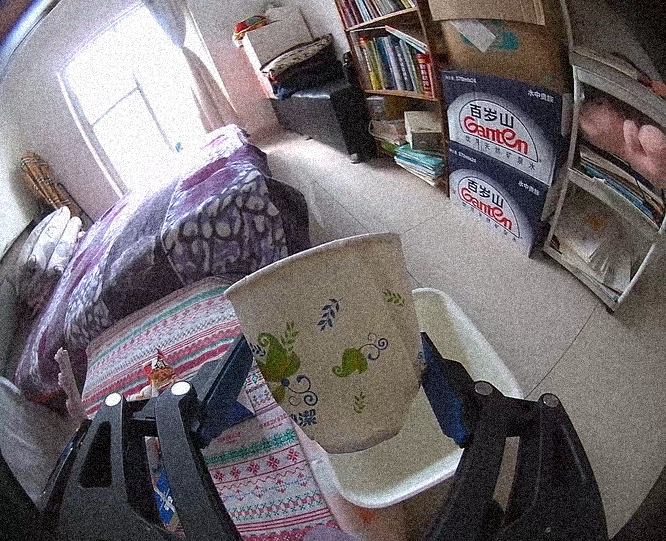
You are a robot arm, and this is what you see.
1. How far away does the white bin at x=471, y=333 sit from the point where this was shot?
26.9 centimetres
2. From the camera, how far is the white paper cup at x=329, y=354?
8.8 centimetres
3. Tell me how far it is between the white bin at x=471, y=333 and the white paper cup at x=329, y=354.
24.9 centimetres
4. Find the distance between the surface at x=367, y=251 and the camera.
9.2 centimetres
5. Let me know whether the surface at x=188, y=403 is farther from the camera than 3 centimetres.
yes
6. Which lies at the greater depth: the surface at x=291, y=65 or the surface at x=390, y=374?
the surface at x=291, y=65
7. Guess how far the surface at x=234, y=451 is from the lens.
24.2 centimetres
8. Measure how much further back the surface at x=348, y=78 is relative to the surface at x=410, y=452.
54.1 centimetres
